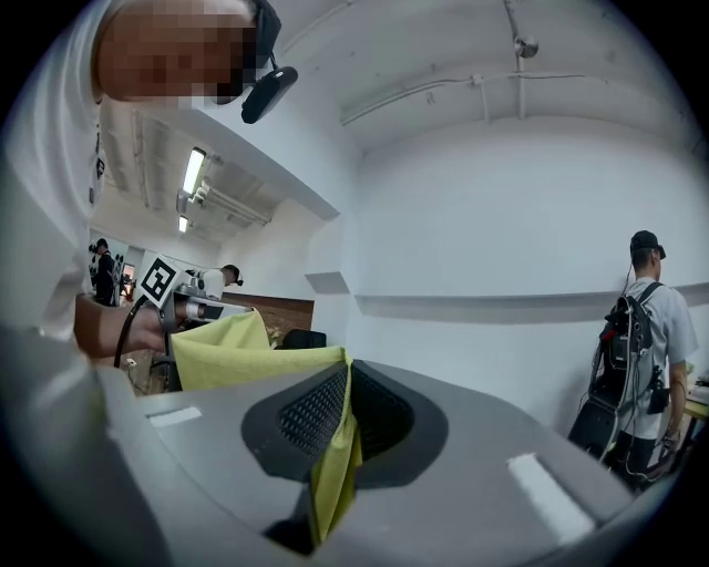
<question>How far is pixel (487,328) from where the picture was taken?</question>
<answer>From the lens, pixel (487,328) is about 33.2 inches away.</answer>
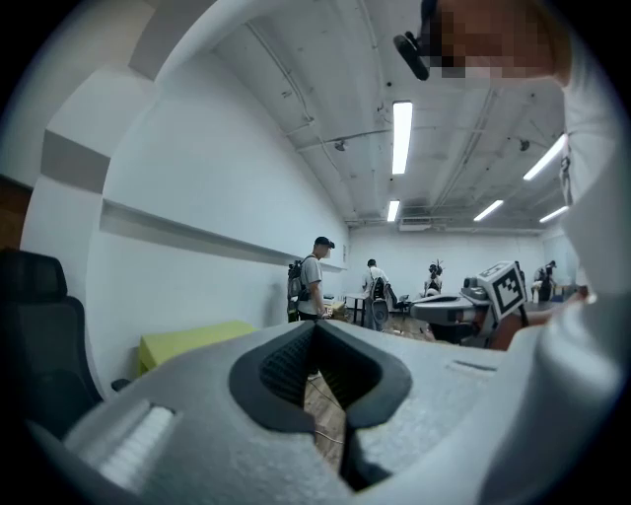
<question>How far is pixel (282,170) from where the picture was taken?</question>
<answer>From the lens, pixel (282,170) is about 67.5 inches away.</answer>
